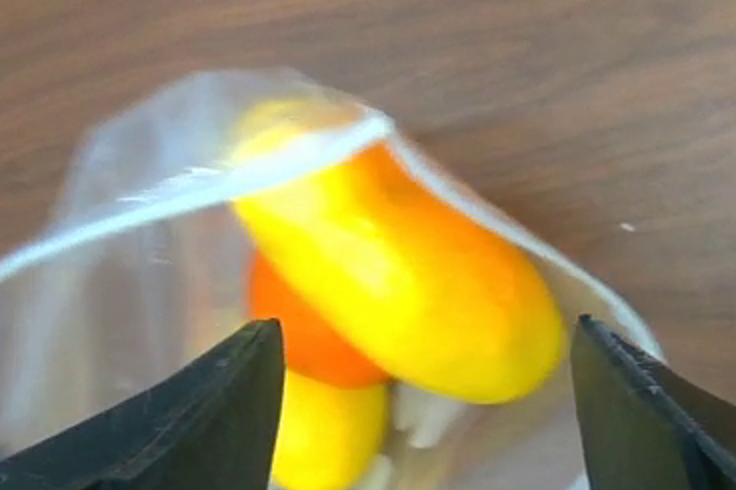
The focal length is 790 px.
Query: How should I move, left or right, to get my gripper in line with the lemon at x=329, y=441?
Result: Left.
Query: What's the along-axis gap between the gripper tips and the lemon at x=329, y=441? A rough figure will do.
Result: 61 mm along the approach axis.
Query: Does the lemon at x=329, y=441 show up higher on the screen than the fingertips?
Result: No.
